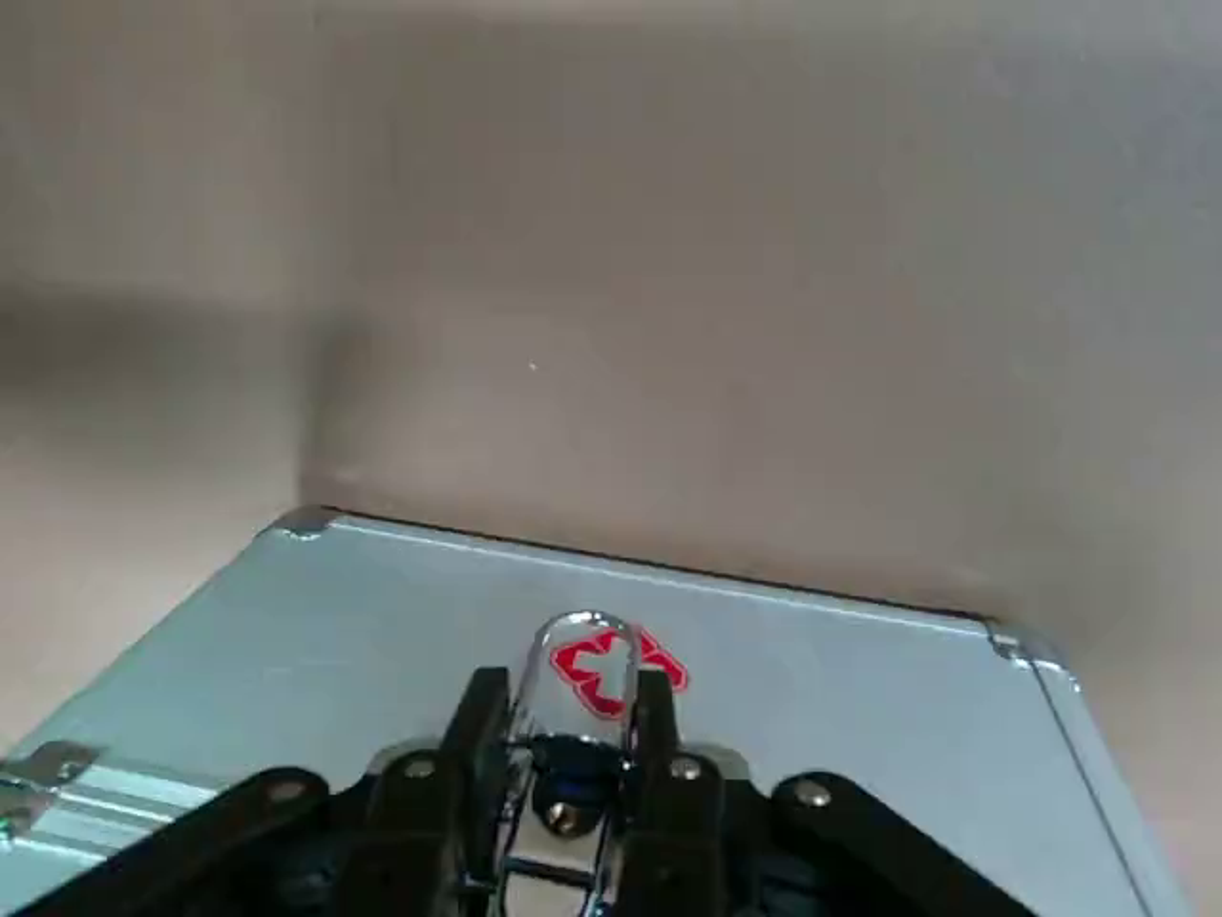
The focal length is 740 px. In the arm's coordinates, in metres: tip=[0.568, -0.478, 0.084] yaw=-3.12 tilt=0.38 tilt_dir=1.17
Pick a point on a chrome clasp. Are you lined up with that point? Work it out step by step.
Chrome clasp: at (583, 660)
Spot straight below the gripper: (575, 709)
Error right in the picture ≈ -0.003 m
Error up in the picture ≈ -0.006 m (measured in the arm's xy plane; from this camera angle, the point appears above the landing spot)
Picture right, in the arm's axes = (cos(yaw), sin(yaw)) = (cos(-3.12), sin(-3.12)) = (-1.000, -0.022)
Picture up, in the arm's axes = (-sin(yaw), cos(yaw)) = (0.022, -1.000)
Move = error right × picture right + error up × picture up = -0.003 × (-1.000, -0.022) + (-0.006) × (0.022, -1.000) = (0.003, 0.006) m
New position = tip + move = (0.568, -0.478) + (0.003, 0.006) = (0.571, -0.472) m
Length of the move = √(0.003² + 0.006²) = 0.007 m
Lined up (within 0.02 m)? 0.007 < 0.02, so yes
